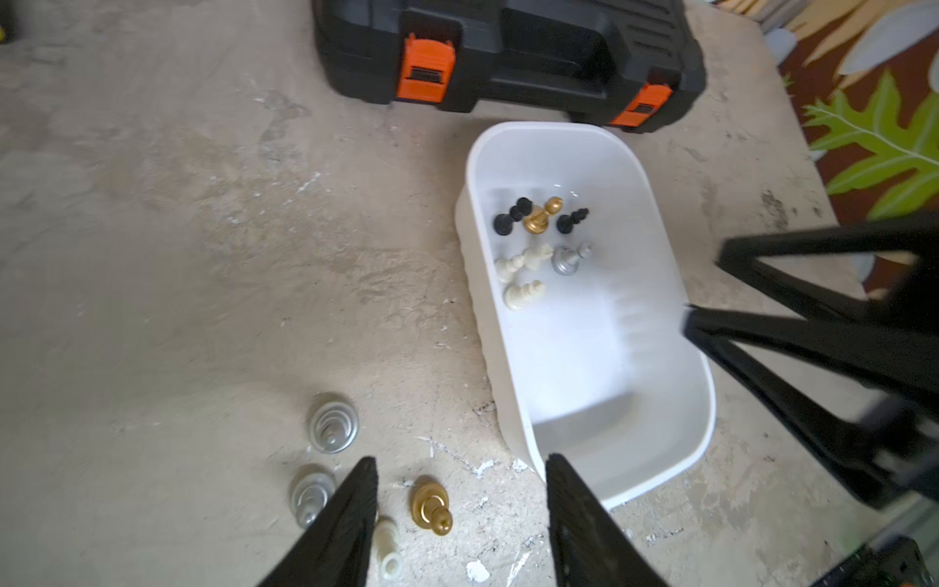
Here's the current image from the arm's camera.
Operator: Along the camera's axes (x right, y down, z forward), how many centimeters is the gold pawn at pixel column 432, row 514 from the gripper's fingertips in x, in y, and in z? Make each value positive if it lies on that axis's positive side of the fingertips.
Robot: (-2.0, 7.4, 9.8)
